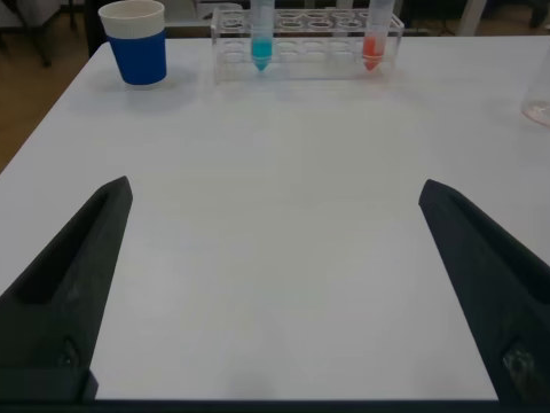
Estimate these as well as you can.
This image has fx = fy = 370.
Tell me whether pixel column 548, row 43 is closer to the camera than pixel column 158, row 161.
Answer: no
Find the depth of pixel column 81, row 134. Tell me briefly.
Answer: Pixel column 81, row 134 sits about 39.0cm away.
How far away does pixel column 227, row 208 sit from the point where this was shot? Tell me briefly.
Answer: Looks like 31.9cm.
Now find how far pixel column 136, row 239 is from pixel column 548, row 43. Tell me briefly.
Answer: 71.4cm
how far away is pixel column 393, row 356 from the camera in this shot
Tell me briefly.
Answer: That's 23.4cm.
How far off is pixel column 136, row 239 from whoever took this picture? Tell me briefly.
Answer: About 28.9cm from the camera.
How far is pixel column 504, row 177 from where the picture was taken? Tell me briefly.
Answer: Looks like 36.9cm.
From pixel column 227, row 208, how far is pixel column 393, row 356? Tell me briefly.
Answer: 16.9cm or so.
